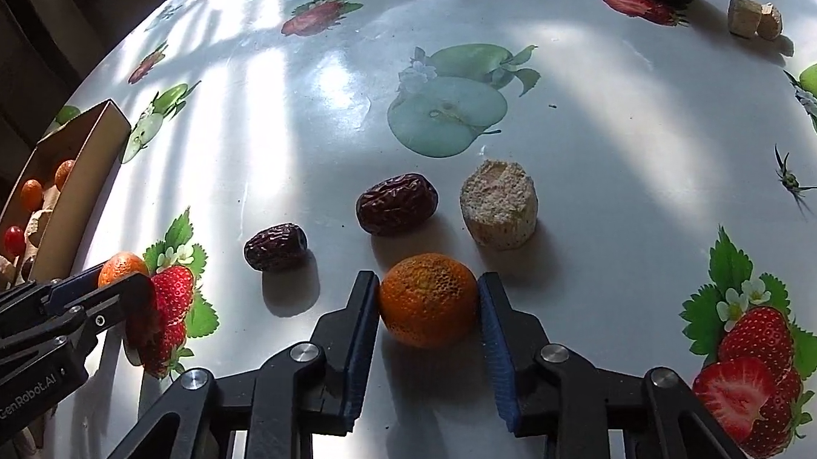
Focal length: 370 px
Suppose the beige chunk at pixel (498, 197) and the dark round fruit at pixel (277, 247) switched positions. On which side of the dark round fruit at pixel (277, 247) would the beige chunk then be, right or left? Left
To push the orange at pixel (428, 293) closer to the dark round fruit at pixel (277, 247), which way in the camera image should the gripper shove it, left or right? Left
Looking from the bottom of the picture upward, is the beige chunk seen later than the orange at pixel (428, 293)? Yes
